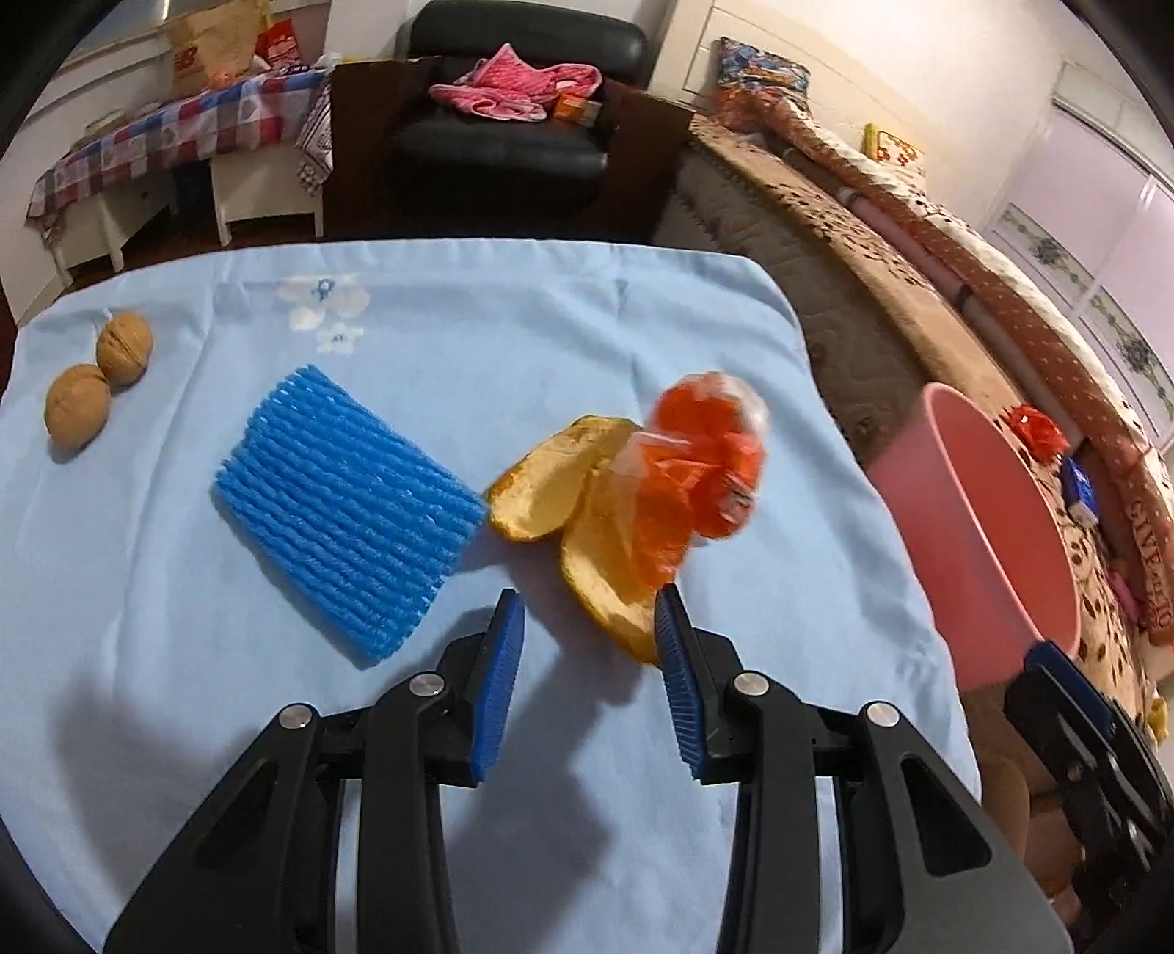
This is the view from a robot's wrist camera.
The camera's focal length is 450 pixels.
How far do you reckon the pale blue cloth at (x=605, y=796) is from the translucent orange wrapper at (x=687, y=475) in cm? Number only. 9.5
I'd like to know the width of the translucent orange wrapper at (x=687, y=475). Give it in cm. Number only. 5.6
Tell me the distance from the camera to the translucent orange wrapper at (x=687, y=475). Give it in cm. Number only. 12.2
